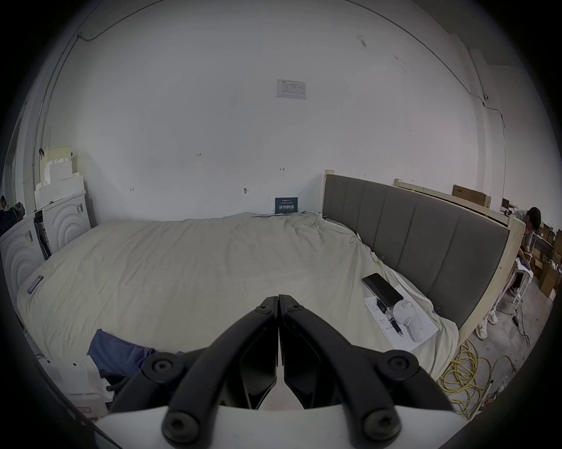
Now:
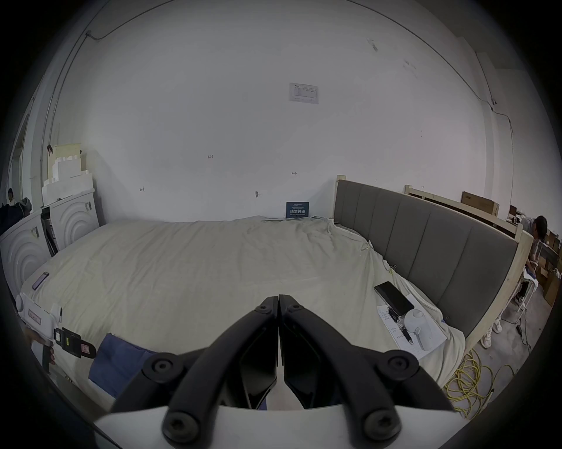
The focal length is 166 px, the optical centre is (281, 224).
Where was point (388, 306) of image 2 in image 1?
[376, 297]
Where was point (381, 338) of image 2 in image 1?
[369, 330]
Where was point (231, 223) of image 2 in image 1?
[220, 220]
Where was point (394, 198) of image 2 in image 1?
[380, 190]
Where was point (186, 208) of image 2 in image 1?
[175, 206]
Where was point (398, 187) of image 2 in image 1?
[387, 181]
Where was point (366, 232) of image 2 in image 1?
[354, 225]
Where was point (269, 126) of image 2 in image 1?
[256, 123]
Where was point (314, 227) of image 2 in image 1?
[302, 222]
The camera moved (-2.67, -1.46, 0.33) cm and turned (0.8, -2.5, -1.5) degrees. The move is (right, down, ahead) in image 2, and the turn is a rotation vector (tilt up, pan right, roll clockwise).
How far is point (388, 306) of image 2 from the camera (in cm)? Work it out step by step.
Same point in image 1: (376, 297)
Lens distortion: too large to triangulate
Depth ~ 39.9 cm
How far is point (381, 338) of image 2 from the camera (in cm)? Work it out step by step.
Same point in image 1: (369, 330)
Lens distortion: too large to triangulate
Depth ~ 30.5 cm
